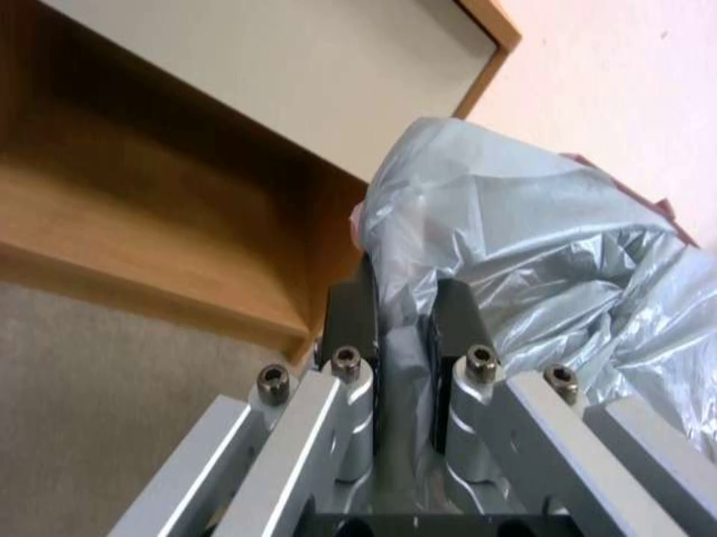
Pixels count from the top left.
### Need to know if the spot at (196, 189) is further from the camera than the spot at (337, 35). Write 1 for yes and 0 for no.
1

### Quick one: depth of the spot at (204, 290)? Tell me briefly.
Roughly 45.0 cm from the viewpoint.

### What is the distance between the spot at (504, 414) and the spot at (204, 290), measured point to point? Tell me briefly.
Roughly 43.1 cm.

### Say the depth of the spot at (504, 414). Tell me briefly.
8.1 cm, roughly.

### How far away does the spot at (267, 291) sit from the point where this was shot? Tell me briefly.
Looks like 50.8 cm.

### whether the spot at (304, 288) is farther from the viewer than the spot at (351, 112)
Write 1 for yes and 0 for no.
1

